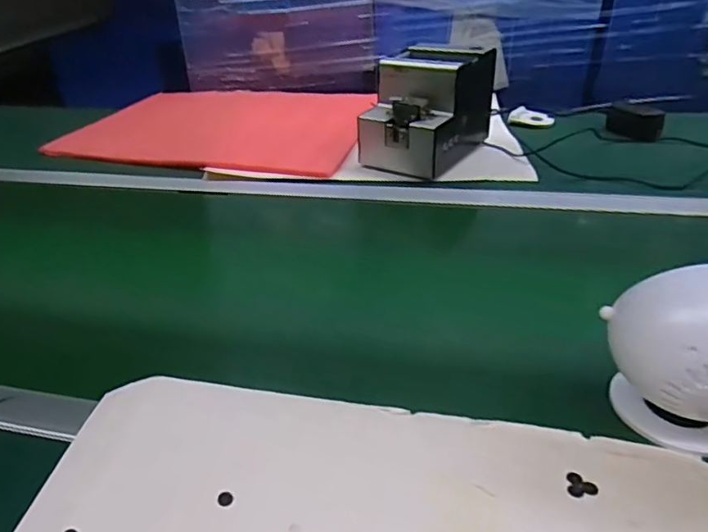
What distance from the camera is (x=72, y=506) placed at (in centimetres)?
36.6

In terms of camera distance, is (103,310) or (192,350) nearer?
(103,310)

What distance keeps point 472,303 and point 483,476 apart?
0.94m

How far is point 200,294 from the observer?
1.11m

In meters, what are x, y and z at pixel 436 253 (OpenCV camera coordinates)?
(0.181, -0.030, 1.317)

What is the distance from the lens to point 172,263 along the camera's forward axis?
1.02 metres

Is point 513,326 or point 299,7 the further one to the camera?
point 513,326

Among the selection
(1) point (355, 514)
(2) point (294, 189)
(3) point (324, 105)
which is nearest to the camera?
(1) point (355, 514)

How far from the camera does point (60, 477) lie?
383mm

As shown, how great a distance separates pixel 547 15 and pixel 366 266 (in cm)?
61.1

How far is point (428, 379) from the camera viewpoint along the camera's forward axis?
1.33m

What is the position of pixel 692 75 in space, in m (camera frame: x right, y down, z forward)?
(0.611, -0.350, 1.110)

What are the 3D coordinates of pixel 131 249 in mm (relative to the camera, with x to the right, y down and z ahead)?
(-384, -28, 918)

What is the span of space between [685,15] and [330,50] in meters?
0.62

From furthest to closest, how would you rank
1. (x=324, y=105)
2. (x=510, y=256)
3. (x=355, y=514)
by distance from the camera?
(x=510, y=256) → (x=324, y=105) → (x=355, y=514)

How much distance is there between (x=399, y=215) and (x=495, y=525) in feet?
3.17

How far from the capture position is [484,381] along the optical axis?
4.307 feet

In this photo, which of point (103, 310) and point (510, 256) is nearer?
point (103, 310)

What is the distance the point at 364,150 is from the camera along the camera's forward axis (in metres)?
0.84

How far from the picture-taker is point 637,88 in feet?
3.63

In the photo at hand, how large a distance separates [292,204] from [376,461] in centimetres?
89.1

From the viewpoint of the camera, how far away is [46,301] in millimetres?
748

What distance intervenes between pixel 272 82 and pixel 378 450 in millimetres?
939
